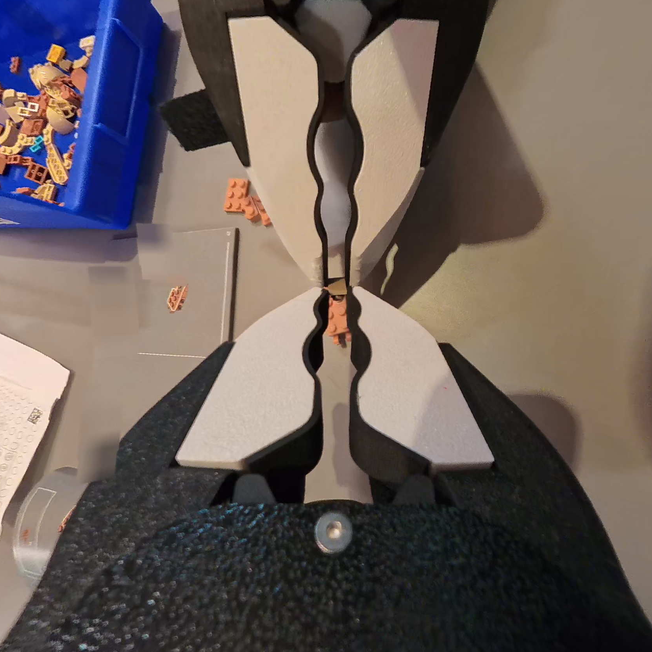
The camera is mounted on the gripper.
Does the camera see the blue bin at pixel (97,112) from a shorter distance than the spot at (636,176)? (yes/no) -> No.
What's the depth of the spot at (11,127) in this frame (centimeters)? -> 31.7 cm.
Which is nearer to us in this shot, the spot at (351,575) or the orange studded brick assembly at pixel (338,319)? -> The spot at (351,575).
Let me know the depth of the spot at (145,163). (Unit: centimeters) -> 26.5 cm.
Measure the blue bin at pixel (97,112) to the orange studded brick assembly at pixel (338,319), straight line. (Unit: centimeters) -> 21.5 cm.
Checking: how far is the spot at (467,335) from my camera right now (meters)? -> 0.169 m.
